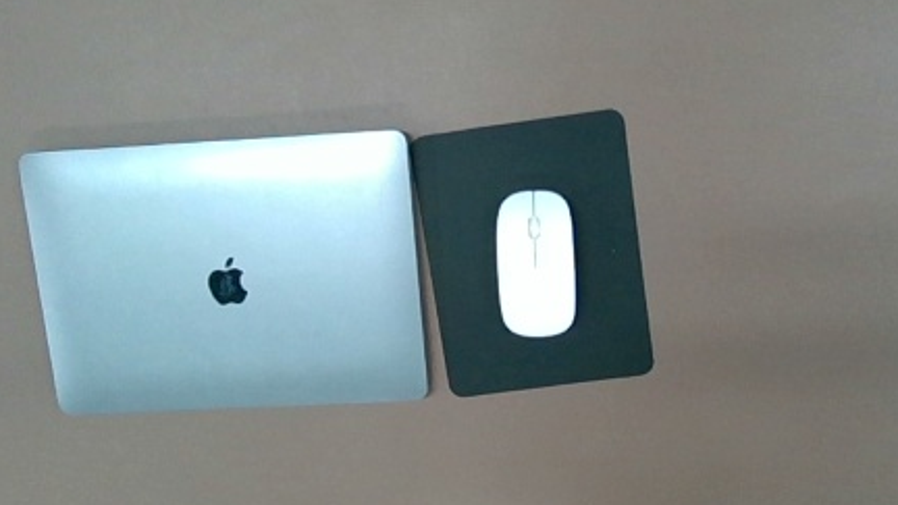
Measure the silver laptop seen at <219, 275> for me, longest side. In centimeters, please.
Looks like 30.4 cm.
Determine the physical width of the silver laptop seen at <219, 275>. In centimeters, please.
Looks like 21.2 cm.
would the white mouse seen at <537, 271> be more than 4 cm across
Yes
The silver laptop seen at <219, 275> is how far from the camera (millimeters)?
630 mm or so.
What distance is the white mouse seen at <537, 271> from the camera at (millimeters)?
The camera is 611 mm from the white mouse seen at <537, 271>.
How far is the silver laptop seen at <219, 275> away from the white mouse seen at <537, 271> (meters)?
Somewhere around 0.251 m.
